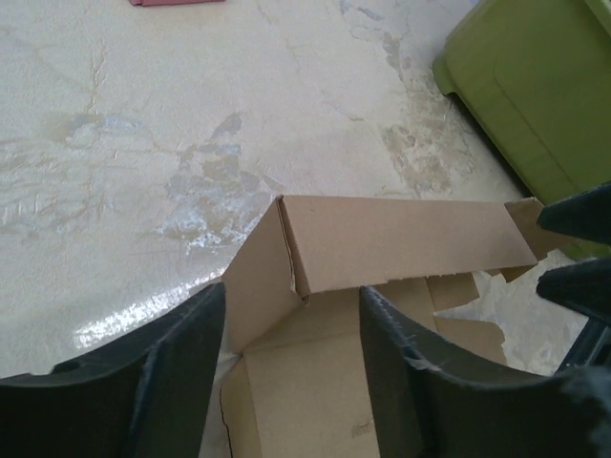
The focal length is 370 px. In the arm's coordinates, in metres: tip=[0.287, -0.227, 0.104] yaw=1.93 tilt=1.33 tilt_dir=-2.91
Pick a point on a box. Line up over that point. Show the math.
Box: pixel (296, 396)
Where the gripper would land: (271, 305)
Gap right in the picture ≈ 0.048 m
Gap up in the picture ≈ -0.034 m
Picture right, in the arm's axes = (cos(yaw), sin(yaw)) = (cos(1.93), sin(1.93)) = (-0.352, 0.936)
Picture up, in the arm's axes = (-sin(yaw), cos(yaw)) = (-0.936, -0.352)
Move = gap right × picture right + gap up × picture up = 0.048 × (-0.352, 0.936) + (-0.034) × (-0.936, -0.352) = (0.015, 0.057) m
Target = tip + move = (0.287, -0.227) + (0.015, 0.057) = (0.302, -0.170) m
Length of the move = √(0.015² + 0.057²) = 0.059 m
Already lined up (within 0.02 m)? 0.059 ≥ 0.02, so no
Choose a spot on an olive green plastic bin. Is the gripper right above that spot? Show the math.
Olive green plastic bin: pixel (527, 62)
Where the gripper would land: (271, 305)
Gap right in the picture ≈ 0.256 m
Gap up in the picture ≈ 0.274 m
Picture right, in the arm's axes = (cos(yaw), sin(yaw)) = (cos(1.93), sin(1.93)) = (-0.352, 0.936)
Picture up, in the arm's axes = (-sin(yaw), cos(yaw)) = (-0.936, -0.352)
Move = gap right × picture right + gap up × picture up = 0.256 × (-0.352, 0.936) + 0.274 × (-0.936, -0.352) = (-0.347, 0.143) m
Target = tip + move = (0.287, -0.227) + (-0.347, 0.143) = (-0.060, -0.084) m
Length of the move = √((-0.347)² + 0.143²) = 0.375 m
Lined up (within 0.02 m)? 0.375 ≥ 0.02, so no
